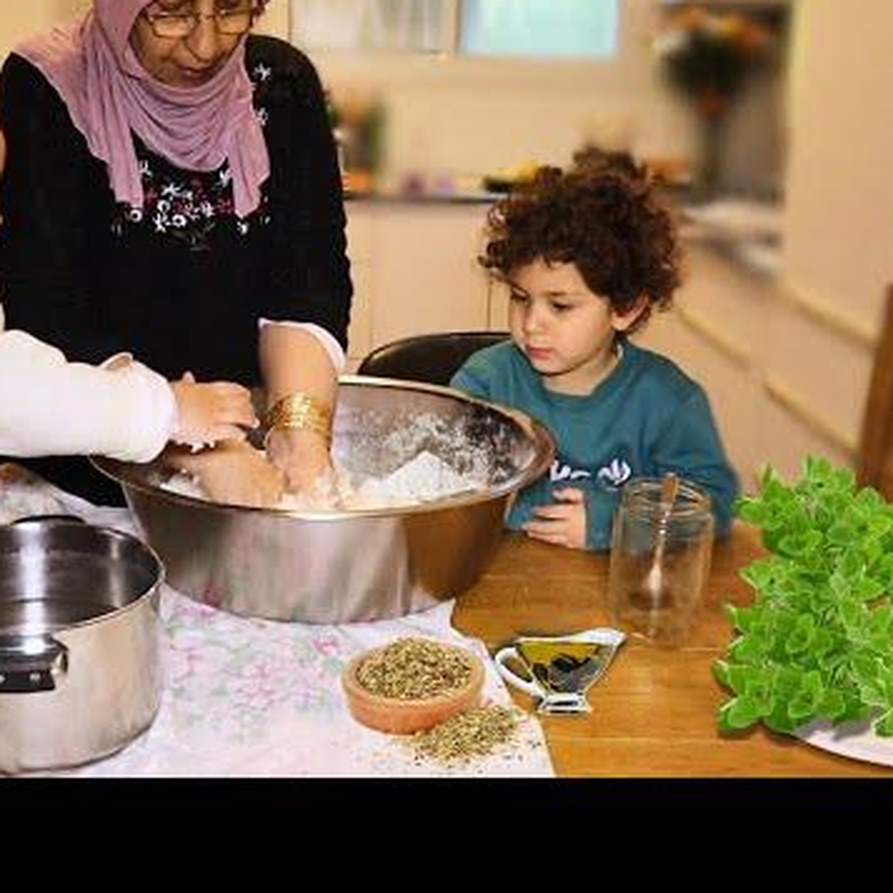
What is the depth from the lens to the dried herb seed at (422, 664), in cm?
76.1
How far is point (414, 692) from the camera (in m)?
0.73
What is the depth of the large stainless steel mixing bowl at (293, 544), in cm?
83.5
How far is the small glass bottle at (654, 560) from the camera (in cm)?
85.1
